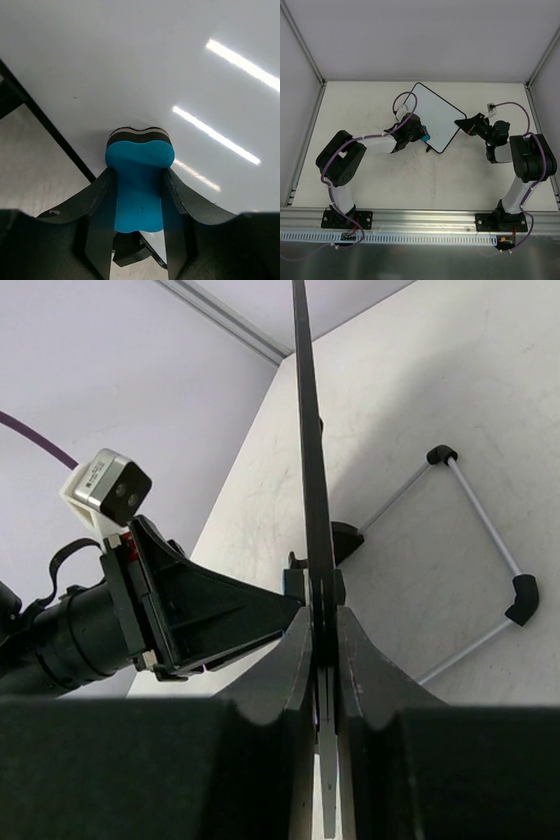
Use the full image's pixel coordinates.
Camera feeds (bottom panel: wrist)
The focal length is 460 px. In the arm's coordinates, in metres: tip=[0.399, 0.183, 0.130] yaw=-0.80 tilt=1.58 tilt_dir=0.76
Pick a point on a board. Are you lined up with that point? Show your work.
Board: at (312, 444)
Spot straight below the gripper: (532, 710)
Gap right in the image: about 0.031 m (measured parallel to the ground, though from here the point appears left of the landing spot)
Gap up in the image: about 0.035 m
Image right, in the arm's axes = (cos(yaw), sin(yaw)) = (cos(-0.80), sin(-0.80)) = (0.697, -0.717)
Image up, in the arm's axes = (-sin(yaw), cos(yaw)) = (0.717, 0.697)
Move = gap right * image right + gap up * image up = 0.031 * (0.697, -0.717) + 0.035 * (0.717, 0.697) = (0.047, 0.002) m
Target = tip + move = (0.399, 0.183) + (0.047, 0.002) = (0.446, 0.185) m
Length of the move = sqrt(0.047^2 + 0.002^2) = 0.047 m
Lined up (within 0.02 m)? 0.047 >= 0.02, so no
